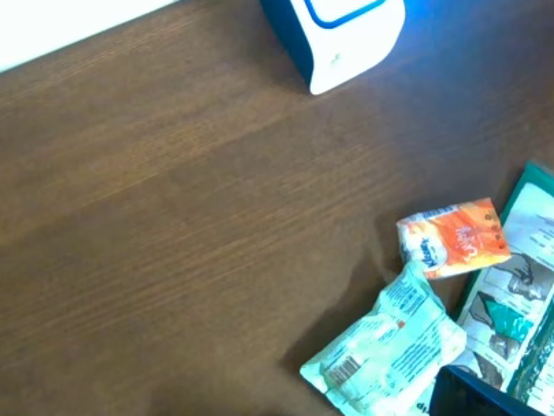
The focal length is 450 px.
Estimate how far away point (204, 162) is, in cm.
39.6
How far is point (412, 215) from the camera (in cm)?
37.6
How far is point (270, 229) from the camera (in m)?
0.387
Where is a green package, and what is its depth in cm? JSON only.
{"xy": [553, 305], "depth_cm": 36.3}
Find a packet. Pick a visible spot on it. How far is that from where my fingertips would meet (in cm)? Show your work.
Where the fingertips would meet: pixel (212, 396), depth: about 9.5 cm
Packet: pixel (374, 368), depth: about 34.0 cm
Forward = object depth - fingertip depth = 34.0 - 9.5 = 24.5 cm
Right of the fingertips: about 12.2 cm
Down from the fingertips: about 6.6 cm
Distance = sqrt(forward^2 + right^2 + down^2) = sqrt(24.5^2 + 12.2^2 + 6.6^2) = 28.2 cm
